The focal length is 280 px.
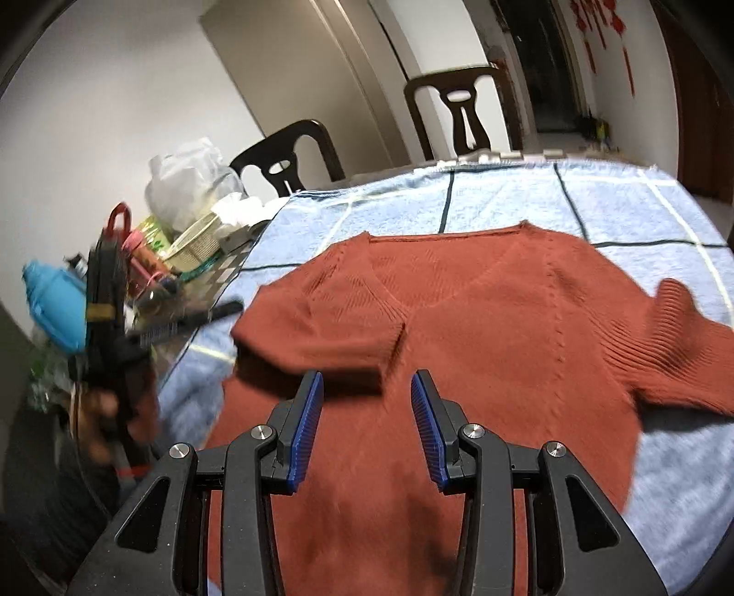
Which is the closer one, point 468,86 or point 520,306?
point 520,306

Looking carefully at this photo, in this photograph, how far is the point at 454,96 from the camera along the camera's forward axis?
845mm

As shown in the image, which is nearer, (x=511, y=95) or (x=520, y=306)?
(x=520, y=306)

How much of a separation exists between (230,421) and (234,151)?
1250 millimetres

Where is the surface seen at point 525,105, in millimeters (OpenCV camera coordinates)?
(1824, -2319, 2188)

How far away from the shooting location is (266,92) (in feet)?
3.20

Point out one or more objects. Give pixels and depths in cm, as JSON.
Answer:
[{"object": "rust-red ribbed knit sweater", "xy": [482, 330], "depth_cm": 20.6}]

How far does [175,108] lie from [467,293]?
1.30 meters

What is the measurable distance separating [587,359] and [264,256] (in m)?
0.47

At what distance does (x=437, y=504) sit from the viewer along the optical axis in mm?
129

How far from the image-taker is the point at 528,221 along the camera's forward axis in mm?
258

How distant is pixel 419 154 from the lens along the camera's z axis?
107.1cm

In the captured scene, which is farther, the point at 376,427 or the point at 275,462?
the point at 376,427

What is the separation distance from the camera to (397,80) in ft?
3.10

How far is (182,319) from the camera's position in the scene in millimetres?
177

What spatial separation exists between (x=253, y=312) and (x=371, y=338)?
12.7 centimetres

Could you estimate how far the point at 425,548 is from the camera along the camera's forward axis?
0.11 metres

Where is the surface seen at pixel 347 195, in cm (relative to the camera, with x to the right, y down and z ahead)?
(-3.5, -21.5, 50.3)
